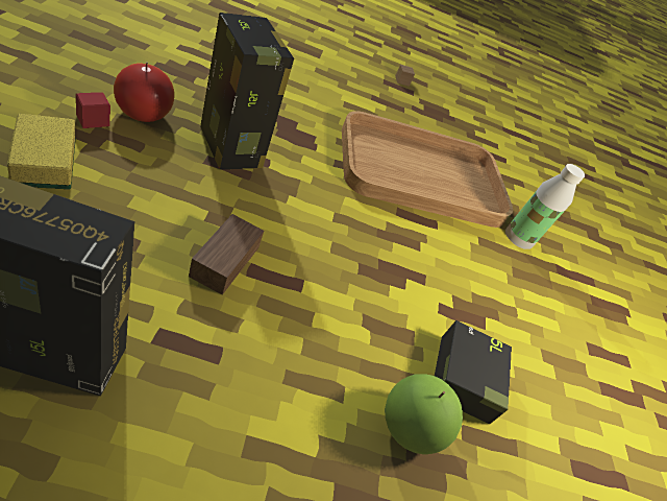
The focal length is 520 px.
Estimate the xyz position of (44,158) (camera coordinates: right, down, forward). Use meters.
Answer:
(-0.331, -0.106, 0.590)

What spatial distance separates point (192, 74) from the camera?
858 millimetres

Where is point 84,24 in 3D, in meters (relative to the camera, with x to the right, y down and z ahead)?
(-0.412, -0.374, 0.855)

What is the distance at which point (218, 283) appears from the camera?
1.882 feet

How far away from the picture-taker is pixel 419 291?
0.690 meters

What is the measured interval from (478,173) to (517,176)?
0.096 m

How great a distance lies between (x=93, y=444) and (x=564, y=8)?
2142 millimetres

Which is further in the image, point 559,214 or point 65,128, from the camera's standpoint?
point 559,214

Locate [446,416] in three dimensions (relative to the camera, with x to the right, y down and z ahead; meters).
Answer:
(0.108, 0.158, 0.490)

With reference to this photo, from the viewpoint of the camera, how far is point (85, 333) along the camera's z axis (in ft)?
1.306

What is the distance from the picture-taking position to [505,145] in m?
1.051

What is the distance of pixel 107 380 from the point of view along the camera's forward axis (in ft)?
1.556

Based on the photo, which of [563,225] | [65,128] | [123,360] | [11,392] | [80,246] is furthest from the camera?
[563,225]

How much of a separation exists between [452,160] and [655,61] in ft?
4.671

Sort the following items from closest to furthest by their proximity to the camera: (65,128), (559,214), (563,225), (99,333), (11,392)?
(99,333), (11,392), (65,128), (559,214), (563,225)

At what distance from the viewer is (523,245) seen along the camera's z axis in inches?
32.57

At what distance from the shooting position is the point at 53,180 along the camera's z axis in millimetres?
598

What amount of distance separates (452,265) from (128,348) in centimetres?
45.1

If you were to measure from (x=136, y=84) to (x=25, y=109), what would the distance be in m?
0.148

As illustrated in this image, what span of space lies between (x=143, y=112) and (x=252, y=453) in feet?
1.556

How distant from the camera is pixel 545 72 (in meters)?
1.415

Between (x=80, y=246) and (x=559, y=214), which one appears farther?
(x=559, y=214)

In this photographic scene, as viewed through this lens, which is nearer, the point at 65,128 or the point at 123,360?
the point at 123,360
